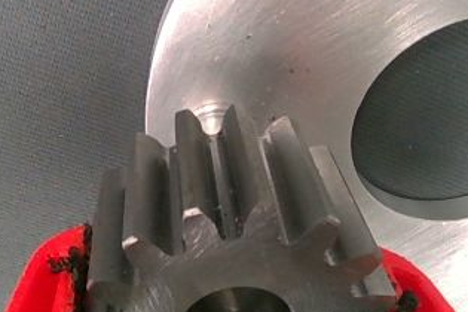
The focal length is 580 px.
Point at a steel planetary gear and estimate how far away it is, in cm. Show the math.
Position in the image: (238, 278)
Edge pixels: (90, 258), (378, 267)
Span in the image = √((378 - 90)² + (267 - 258)²) = 288 px
Physical span ≈ 3.6 cm
Depth = focal length × physical span / span in the image = 580 × 3.6 / 288 = 7.2 cm
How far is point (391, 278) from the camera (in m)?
0.075
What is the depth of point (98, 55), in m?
0.118
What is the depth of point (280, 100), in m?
0.113
